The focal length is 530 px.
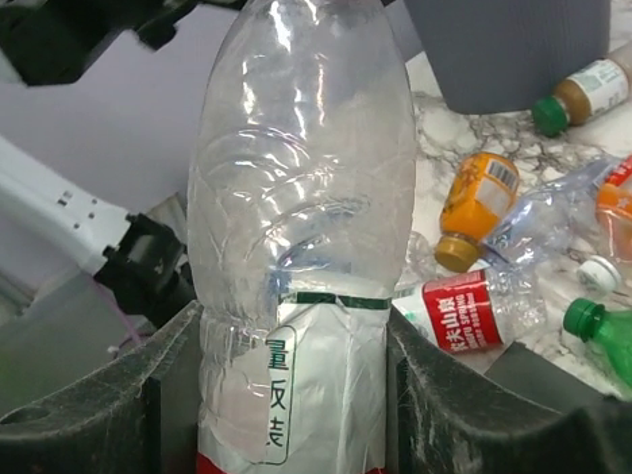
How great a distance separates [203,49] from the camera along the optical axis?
2.527 feet

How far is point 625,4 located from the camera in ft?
2.34

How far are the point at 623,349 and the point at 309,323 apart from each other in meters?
0.35

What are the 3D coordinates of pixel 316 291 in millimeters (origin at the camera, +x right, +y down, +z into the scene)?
(0, 11, 104)

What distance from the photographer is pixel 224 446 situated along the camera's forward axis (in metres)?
0.10

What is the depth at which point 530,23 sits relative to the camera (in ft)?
1.84

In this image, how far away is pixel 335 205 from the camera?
11.1 cm

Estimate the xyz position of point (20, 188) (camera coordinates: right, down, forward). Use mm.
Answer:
(-284, -47, 506)

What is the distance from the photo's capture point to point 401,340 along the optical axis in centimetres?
10.5

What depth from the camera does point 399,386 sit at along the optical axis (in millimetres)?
83

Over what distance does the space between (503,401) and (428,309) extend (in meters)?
0.37

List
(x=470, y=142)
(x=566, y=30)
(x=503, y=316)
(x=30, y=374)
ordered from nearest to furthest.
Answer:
(x=503, y=316), (x=566, y=30), (x=470, y=142), (x=30, y=374)

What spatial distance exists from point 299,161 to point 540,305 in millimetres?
357

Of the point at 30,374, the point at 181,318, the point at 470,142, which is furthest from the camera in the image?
the point at 30,374

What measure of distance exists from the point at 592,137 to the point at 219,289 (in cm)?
57.7

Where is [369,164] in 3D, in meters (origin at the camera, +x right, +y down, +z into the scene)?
(0.012, -0.016, 0.116)

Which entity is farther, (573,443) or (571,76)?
(571,76)

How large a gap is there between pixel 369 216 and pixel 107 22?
0.28 metres

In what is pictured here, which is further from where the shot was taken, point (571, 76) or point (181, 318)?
point (571, 76)

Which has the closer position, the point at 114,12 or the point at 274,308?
the point at 274,308

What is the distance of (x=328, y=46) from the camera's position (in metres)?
0.12

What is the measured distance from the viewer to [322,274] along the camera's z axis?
0.11 metres
